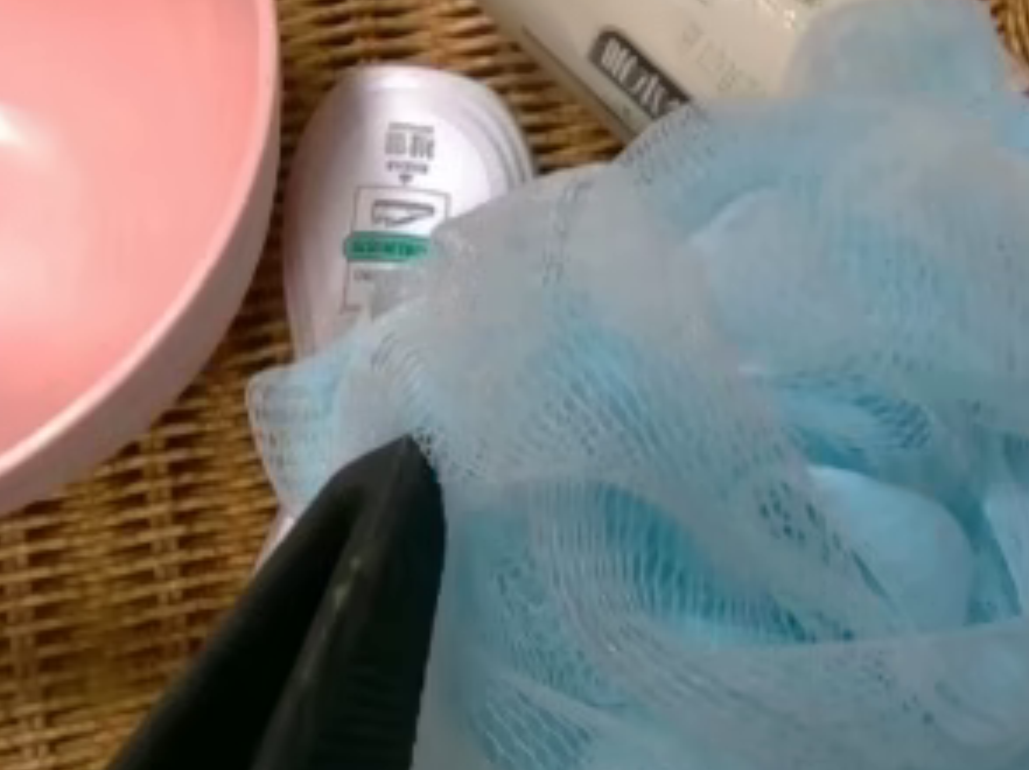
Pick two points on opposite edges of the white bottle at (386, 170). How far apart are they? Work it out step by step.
Actual size ≈ 5.1 cm
Endpoints: (285, 256), (485, 86)
Size in pixels = √((485 − 285)² + (256 − 86)²) = 262 px
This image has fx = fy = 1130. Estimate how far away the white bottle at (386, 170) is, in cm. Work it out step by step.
Distance from the camera = focal length × actual size / size in pixels = 1130 × 5.1 / 262 = 22.0 cm
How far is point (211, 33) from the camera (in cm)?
21.6
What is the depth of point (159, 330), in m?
0.17
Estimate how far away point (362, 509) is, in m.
0.11
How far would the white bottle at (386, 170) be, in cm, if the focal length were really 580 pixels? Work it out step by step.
Distance from the camera = focal length × actual size / size in pixels = 580 × 5.1 / 262 = 11.3 cm
